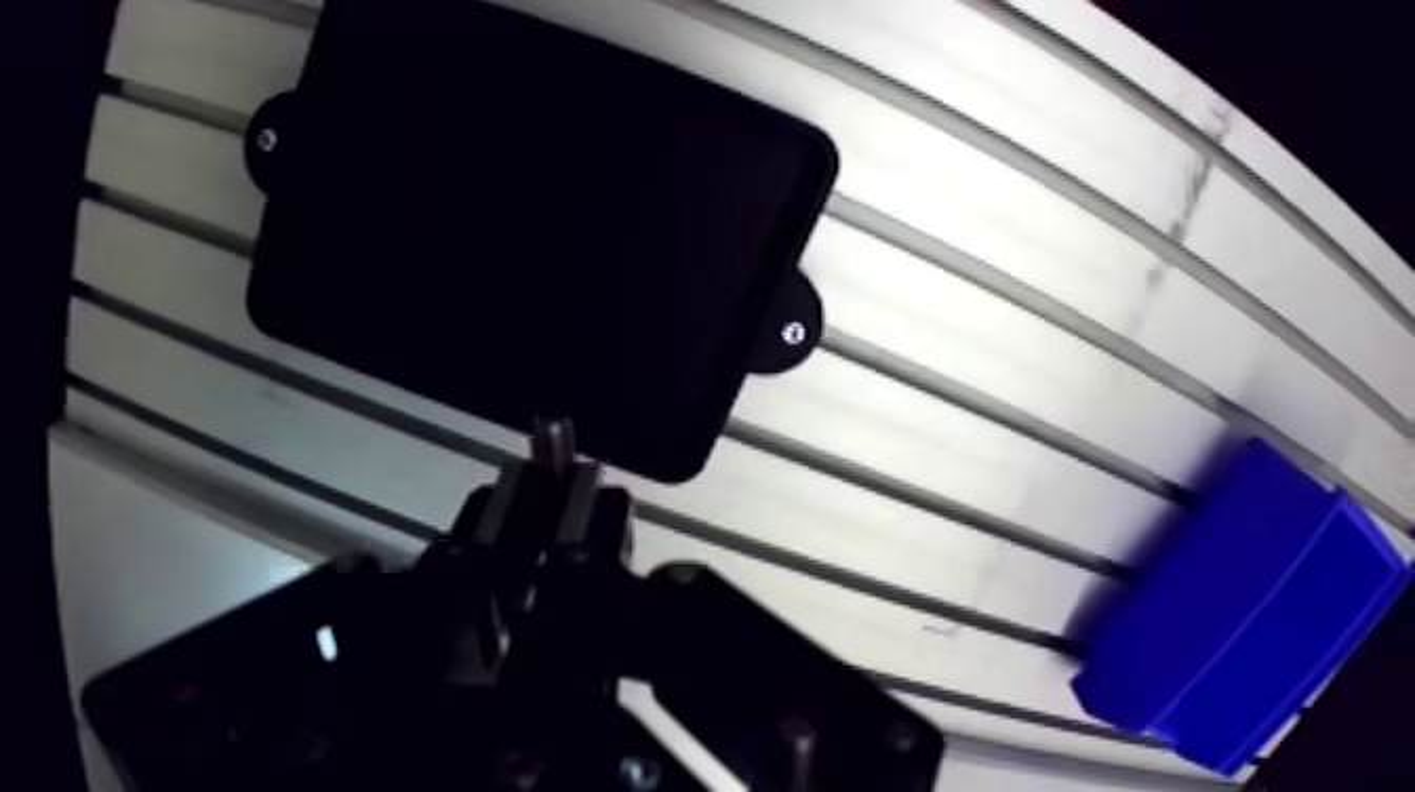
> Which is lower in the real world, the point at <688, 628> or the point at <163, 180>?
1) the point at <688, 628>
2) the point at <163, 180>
2
